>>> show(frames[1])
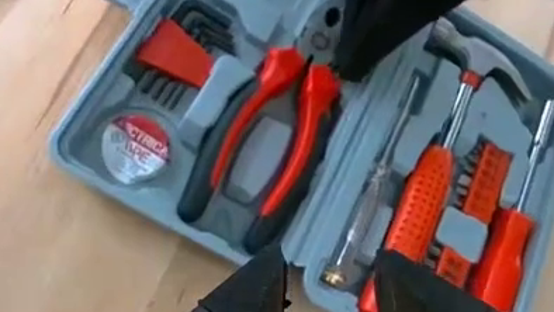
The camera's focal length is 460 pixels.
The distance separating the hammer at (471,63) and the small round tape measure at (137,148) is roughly 20.2 cm.
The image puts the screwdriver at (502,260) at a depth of 24.3 cm.
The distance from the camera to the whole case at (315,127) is 23.8 cm.
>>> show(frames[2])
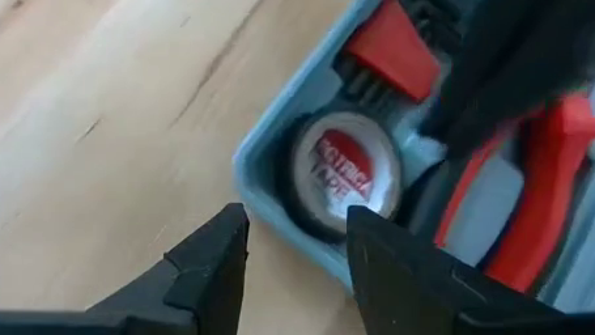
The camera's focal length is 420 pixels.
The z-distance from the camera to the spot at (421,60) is 15.4 cm.
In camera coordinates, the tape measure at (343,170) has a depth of 14.3 cm.
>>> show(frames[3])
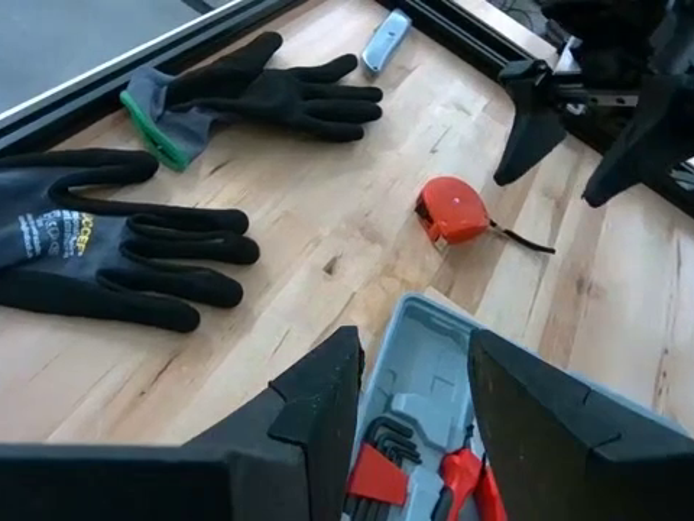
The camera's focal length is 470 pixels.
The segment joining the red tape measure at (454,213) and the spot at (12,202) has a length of 30.6 cm.
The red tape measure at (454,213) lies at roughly 39.1 cm from the camera.
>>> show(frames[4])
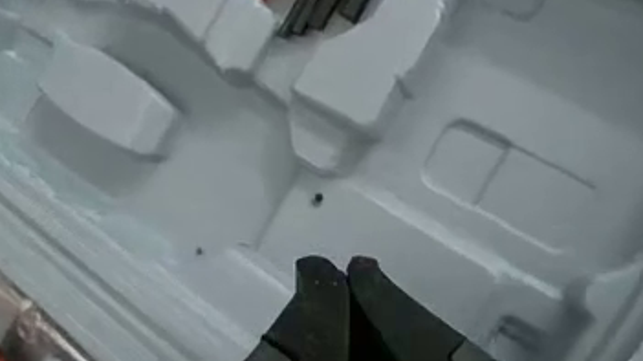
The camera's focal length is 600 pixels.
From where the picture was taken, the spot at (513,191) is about 13.2 cm away.
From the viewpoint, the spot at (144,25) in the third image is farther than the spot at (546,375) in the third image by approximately 148.5 cm.
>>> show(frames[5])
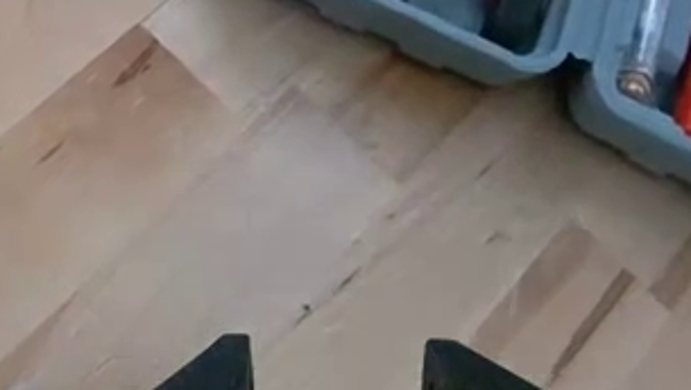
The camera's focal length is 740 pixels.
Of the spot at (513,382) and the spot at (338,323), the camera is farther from the spot at (338,323).
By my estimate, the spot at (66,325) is 17.8 cm from the camera.
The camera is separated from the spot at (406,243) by 21.2 cm.
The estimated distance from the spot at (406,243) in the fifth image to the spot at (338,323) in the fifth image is 3.1 cm.
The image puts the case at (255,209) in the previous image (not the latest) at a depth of 14.7 cm.
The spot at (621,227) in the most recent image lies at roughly 23.5 cm from the camera.
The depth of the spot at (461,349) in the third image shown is 33.6 cm.
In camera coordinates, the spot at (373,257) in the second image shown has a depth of 8.7 cm.
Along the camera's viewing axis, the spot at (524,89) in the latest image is 24.0 cm out.
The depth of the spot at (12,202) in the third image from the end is 28.0 cm.
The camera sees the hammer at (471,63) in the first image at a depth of 27.9 cm.
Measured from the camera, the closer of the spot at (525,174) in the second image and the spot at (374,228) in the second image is the spot at (374,228) in the second image.
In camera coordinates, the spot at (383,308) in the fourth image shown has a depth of 8.3 cm.
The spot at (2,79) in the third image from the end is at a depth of 126.9 cm.
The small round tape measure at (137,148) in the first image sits 22.0 cm from the camera.
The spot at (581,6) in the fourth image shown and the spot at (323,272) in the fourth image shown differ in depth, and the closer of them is the spot at (323,272) in the fourth image shown.
